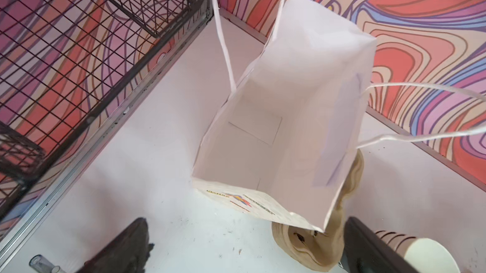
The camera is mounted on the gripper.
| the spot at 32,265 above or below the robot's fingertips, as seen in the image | below |
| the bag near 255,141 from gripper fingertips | 36 cm |
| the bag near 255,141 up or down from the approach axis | down |
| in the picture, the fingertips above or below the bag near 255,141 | below |
